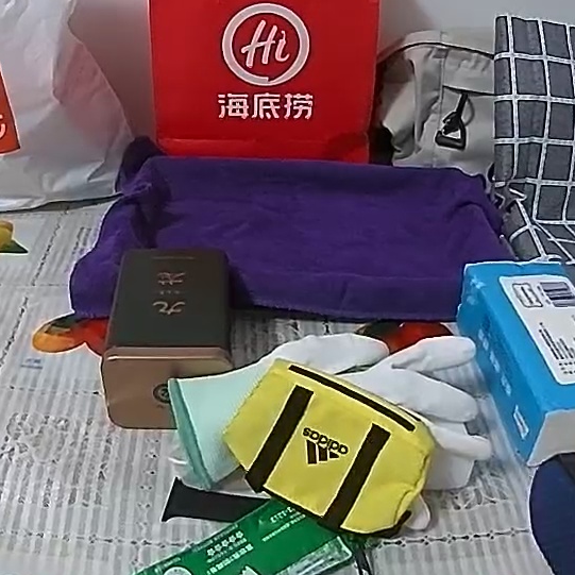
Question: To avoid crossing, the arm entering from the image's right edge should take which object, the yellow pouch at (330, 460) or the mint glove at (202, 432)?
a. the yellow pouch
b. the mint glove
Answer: a

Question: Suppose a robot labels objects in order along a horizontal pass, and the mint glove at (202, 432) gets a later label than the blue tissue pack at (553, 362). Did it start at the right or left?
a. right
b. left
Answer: a

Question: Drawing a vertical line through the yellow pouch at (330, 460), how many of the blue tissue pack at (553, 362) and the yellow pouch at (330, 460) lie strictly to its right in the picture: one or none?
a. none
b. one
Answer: b

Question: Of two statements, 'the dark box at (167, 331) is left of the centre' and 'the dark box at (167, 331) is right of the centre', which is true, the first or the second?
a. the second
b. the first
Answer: b

